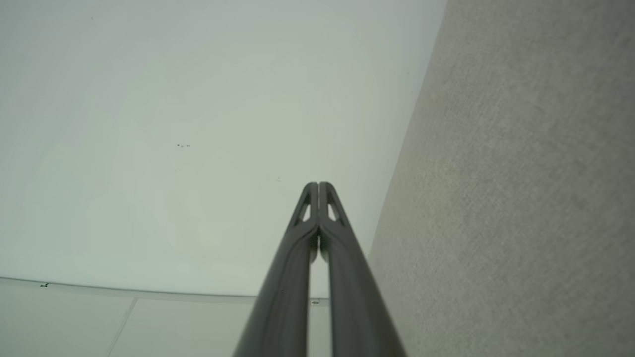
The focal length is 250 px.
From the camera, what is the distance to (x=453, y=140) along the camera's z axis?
0.793 ft

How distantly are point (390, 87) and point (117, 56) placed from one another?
0.584 meters

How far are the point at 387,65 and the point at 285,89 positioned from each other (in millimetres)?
227

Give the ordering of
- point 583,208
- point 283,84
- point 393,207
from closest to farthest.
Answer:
point 583,208 → point 393,207 → point 283,84

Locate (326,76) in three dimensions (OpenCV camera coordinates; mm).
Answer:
(21, -221, 532)

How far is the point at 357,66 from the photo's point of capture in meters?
0.518

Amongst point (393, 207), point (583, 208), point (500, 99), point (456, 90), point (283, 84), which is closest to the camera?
point (583, 208)

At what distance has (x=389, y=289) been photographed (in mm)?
402

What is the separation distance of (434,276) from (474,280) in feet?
0.210

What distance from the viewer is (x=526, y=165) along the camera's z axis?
0.507 feet

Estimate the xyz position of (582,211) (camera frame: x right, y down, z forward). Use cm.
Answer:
(14.0, 1.8, 12.0)

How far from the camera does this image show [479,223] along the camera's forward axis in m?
0.193

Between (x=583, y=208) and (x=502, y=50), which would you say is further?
(x=502, y=50)

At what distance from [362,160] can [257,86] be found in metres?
0.317

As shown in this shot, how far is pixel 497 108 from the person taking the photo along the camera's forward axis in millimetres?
184

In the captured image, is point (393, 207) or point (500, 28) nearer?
point (500, 28)

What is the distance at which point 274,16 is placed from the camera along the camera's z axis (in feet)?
1.561

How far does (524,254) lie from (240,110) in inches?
22.12

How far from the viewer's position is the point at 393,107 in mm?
562

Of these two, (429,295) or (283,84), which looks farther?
(283,84)

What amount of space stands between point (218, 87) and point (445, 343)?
1.924 ft

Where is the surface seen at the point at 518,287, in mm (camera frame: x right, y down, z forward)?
(134, 74, 155)

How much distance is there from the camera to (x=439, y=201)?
25.7cm
